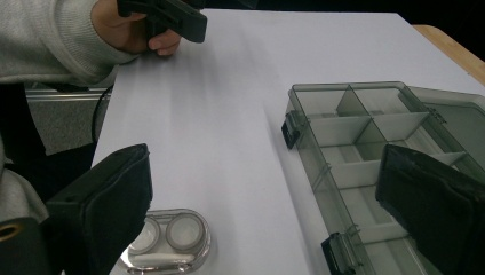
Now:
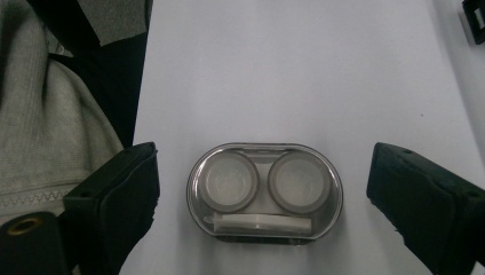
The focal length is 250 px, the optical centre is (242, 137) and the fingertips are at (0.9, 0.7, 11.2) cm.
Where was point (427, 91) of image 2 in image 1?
[266, 175]
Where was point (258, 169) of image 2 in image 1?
[161, 226]
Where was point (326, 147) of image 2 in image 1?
[203, 209]
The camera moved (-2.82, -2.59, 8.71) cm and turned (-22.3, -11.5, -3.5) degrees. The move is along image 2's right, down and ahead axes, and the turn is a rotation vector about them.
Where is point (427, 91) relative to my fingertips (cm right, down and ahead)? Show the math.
Same point in image 1: (266, 175)
Lens distortion: small
Without the rotation = (266, 175) rotated by (22.3, 11.5, 3.5) degrees = (320, 79)
Shift in x = 320 - 427 = -107 px
Pixels from centre = 320 - 242 = 78 px
Depth = (focal length * move right - pixels from centre * move ahead) / shift = (250 * (-2.82) - 78 * 8.71) / (-107) = (-705 - 679.38) / (-107) = -1384.38 / (-107) = 12.9 cm
Right of the camera ~ 9.7 cm
Down from the camera ~ -2.4 cm
Offset = (right, down, depth) - fingertips = (9.7, -2.4, 12.9) - (0.9, 0.7, 11.2) = (8.8, -3.1, 1.7) cm
If I closed now, would that point be between the fingertips? no
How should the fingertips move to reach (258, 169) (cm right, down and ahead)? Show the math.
Same point in image 1: (161, 226)
Lens distortion: small
Without the rotation = (161, 226) rotated by (22.3, 11.5, 3.5) degrees = (215, 120)
Shift in y = 120 - 169 = -49 px
Pixels from centre = 120 - 137 = -17 px
Depth = (focal length * move down - pixels from centre * move ahead) / shift = (250 * (-2.59) - (-17) * 8.71) / (-49) = (-647.5 - (-148.07)) / (-49) = -499.43 / (-49) = 10.2 cm
Right of the camera = (x - centre x) * depth / focal length = (258 - 242) * 10.2 / 250 = 0.7 cm
Down from the camera = (y - centre y) * depth / focal length = (169 - 137) * 10.2 / 250 = 1.3 cm
Offset = (right, down, depth) - fingertips = (0.7, 1.3, 10.2) - (0.9, 0.7, 11.2) = (-0.2, 0.6, -1.0) cm
If I closed now, would that point be between the fingertips? yes
